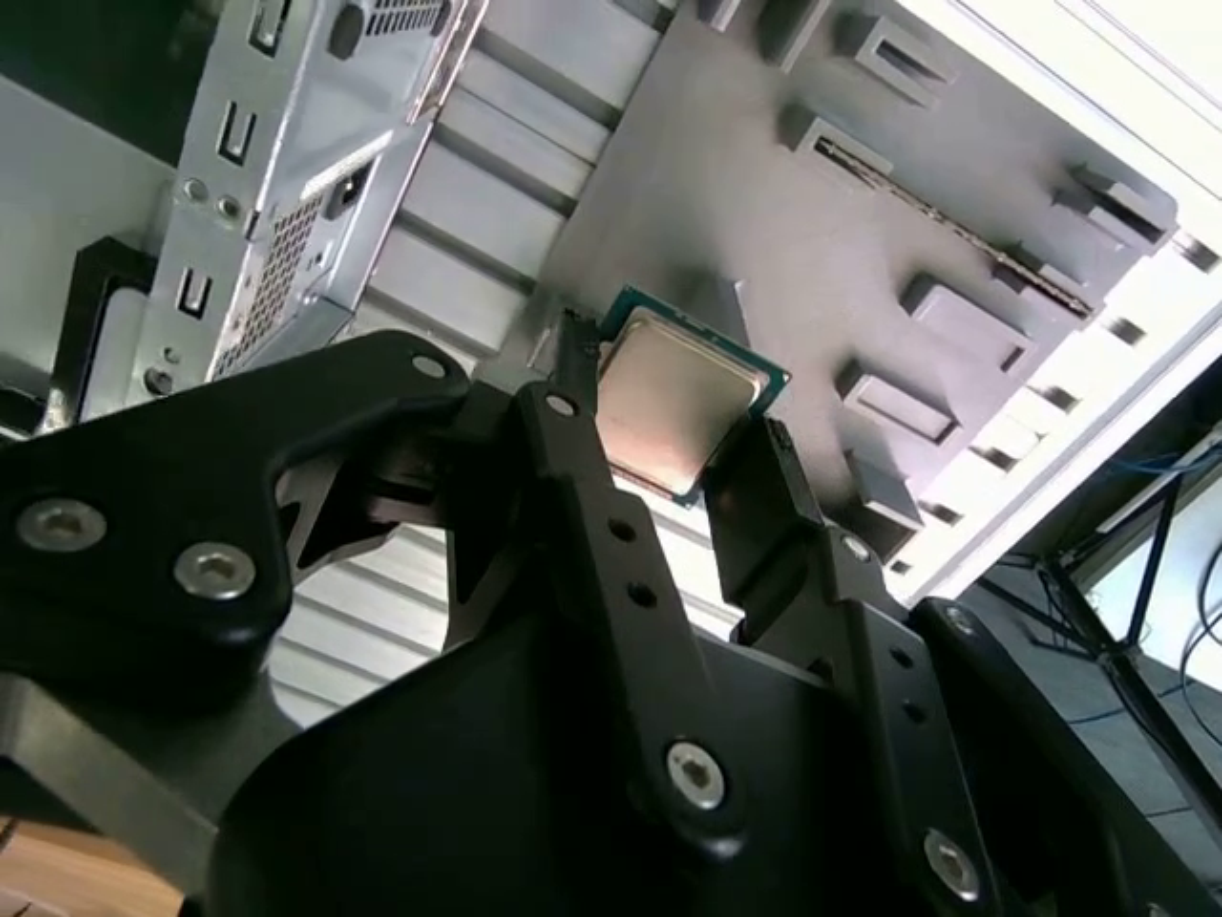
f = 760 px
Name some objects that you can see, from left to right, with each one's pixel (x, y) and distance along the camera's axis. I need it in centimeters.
1. black metal stand: [573, 746]; 6.8 cm
2. gray component tray: [699, 176]; 30.6 cm
3. black metal stand: [1081, 627]; 119.7 cm

